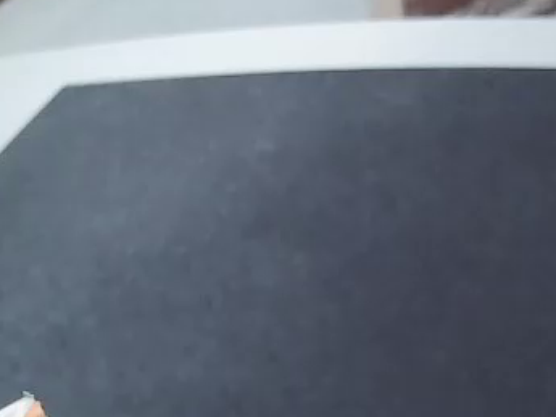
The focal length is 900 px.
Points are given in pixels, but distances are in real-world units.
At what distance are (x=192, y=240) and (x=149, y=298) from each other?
78mm

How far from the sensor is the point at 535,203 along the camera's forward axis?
70.9 centimetres

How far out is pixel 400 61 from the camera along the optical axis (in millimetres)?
989

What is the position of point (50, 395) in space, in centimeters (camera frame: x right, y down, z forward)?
(-17.2, 13.6, 63.2)

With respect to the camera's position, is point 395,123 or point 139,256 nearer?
point 139,256

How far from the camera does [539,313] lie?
600 millimetres

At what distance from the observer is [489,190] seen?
2.424ft

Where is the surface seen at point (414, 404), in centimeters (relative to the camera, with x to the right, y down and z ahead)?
(8.7, 12.5, 55.4)

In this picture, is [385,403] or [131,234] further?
[131,234]

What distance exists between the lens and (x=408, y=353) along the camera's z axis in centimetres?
59.6

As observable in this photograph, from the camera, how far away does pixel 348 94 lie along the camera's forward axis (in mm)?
942

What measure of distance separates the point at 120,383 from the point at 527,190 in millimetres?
369

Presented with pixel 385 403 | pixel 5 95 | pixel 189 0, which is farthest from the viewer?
pixel 189 0

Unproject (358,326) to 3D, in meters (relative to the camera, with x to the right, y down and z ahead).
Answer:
(0.057, 0.084, 0.630)

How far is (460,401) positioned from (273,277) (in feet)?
0.664

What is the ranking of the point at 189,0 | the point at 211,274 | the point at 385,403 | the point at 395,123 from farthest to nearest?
the point at 189,0 > the point at 395,123 > the point at 211,274 > the point at 385,403

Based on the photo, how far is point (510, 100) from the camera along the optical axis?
0.865 m

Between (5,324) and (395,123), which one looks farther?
(395,123)

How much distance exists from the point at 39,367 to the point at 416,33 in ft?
2.052

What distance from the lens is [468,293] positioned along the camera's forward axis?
63.4 centimetres

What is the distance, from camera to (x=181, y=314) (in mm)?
682

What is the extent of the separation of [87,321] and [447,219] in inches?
11.94

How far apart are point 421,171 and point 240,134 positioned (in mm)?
214
